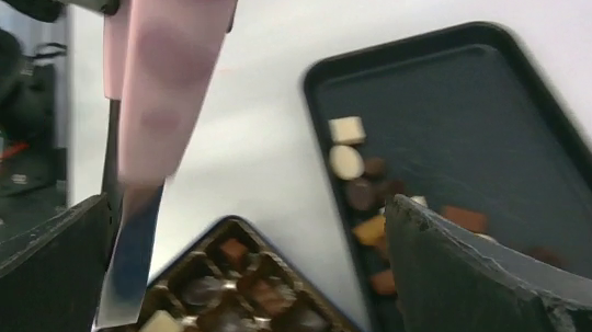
Q: With sorted(objs, key=lambda o: o.x), would the chocolate at (201, 292) appear after or before a detection at the image's centre column?
A: Before
Q: Looking through the wrist camera, on which side of the gripper would you not find the chocolate at (201, 292): left or right?
A: Right
